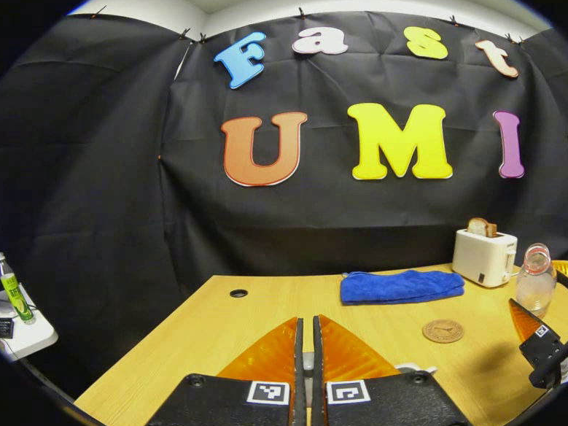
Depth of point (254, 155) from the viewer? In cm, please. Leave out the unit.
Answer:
75.6
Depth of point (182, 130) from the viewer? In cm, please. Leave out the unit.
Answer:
78.7
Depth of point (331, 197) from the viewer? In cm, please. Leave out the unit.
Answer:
69.9
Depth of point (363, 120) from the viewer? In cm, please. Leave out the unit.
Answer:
67.0
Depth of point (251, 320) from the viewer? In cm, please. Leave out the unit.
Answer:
46.2
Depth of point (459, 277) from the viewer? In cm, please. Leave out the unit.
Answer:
48.1
